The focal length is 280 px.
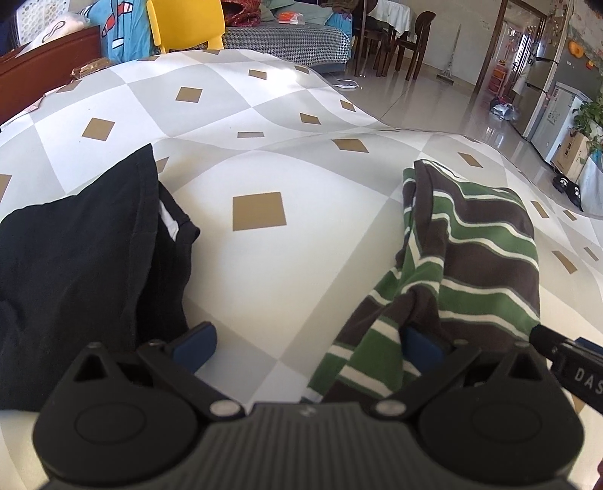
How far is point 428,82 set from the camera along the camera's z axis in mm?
2605

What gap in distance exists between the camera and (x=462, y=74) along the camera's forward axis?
3.18 metres

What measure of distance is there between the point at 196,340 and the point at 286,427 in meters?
0.08

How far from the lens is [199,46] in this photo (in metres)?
0.63

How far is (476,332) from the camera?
149 mm

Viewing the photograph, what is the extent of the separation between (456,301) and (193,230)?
180 millimetres

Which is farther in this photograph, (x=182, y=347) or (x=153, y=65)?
(x=153, y=65)

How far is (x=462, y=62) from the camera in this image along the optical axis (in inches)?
119.78

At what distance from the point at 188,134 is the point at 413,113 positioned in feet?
5.09

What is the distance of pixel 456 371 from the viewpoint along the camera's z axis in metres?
0.07

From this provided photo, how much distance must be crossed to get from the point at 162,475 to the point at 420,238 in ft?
0.64

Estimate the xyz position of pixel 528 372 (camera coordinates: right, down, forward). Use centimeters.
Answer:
(7.5, 3.8, 6.8)

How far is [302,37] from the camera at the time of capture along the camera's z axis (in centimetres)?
110.9

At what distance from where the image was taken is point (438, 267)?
15.9 cm

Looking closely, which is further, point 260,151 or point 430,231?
point 260,151

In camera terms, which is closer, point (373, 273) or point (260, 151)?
point (373, 273)

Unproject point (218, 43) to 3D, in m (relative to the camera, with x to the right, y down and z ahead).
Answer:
(-0.274, -0.669, 0.642)
